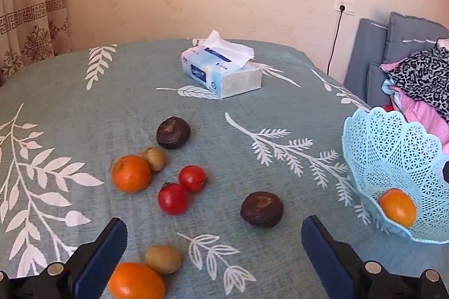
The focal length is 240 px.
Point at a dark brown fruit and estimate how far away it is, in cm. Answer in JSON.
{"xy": [262, 208], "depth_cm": 20.4}
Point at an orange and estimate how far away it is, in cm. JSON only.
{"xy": [134, 284], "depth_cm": 13.6}
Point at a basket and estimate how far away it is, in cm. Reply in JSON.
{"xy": [388, 152], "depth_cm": 28.8}
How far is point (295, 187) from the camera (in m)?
0.252
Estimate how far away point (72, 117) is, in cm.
30.9
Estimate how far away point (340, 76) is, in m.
1.458
